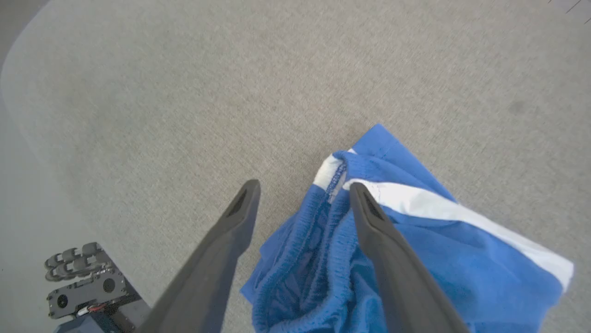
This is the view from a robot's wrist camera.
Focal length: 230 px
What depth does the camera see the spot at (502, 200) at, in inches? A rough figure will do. 6 in.
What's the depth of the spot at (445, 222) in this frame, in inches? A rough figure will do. 6 in.
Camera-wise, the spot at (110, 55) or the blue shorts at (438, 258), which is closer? The blue shorts at (438, 258).
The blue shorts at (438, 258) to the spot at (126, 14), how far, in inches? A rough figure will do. 15 in.
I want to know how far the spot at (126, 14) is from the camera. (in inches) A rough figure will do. 10 in.
